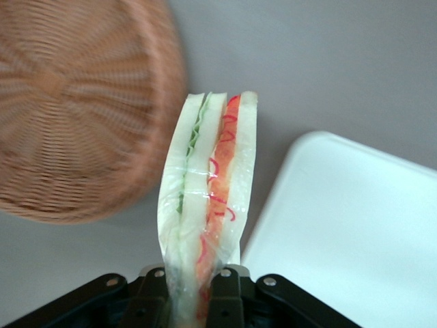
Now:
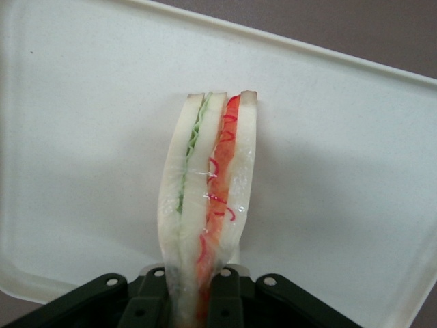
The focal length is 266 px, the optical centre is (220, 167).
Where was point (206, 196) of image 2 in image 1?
moved
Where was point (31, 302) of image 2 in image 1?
hidden
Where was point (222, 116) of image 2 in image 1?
moved
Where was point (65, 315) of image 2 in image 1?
on the gripper
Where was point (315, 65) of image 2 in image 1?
out of view
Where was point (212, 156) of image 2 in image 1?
moved
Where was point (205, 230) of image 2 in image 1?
moved
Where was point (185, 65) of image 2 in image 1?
[400, 188]
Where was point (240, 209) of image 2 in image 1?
moved
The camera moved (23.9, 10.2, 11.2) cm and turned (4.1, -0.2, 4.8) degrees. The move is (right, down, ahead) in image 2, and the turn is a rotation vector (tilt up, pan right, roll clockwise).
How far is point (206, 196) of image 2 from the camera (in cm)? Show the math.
Same point in image 1: it moved, so can't triangulate
Depth by eye ~ 12.6 cm
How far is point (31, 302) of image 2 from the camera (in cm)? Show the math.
Same point in image 1: hidden, so can't triangulate
Depth by eye ~ 25.6 cm
